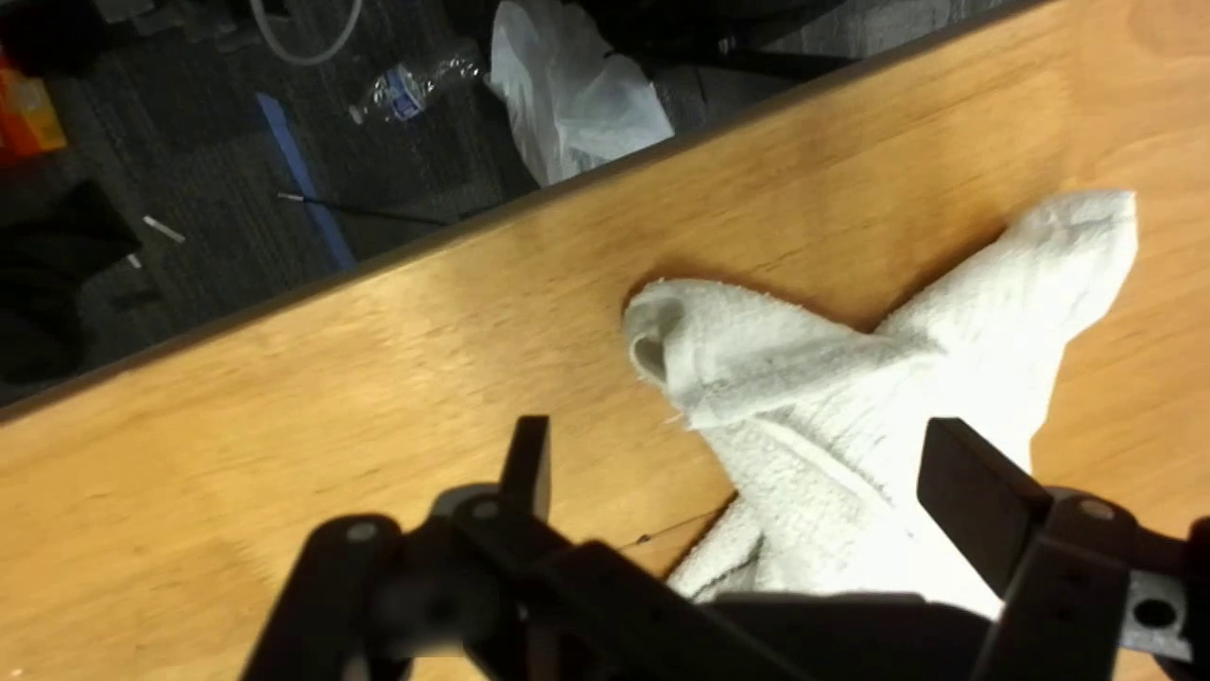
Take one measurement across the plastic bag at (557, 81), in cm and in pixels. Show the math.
Physical size ≈ 17.0 cm
Endpoints: (507, 104), (617, 55)
Size in pixels = √((617 − 507)² + (104 − 55)²) = 120 px
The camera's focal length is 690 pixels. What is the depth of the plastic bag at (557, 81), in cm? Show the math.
Distance from the camera = focal length × physical size ÷ size in pixels = 690 × 17.0 ÷ 120 = 97.8 cm
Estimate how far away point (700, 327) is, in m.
0.23
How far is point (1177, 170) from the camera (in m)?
0.27
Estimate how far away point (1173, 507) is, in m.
0.34
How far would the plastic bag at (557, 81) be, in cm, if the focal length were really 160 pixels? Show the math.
Distance from the camera = focal length × physical size ÷ size in pixels = 160 × 17.0 ÷ 120 = 22.7 cm
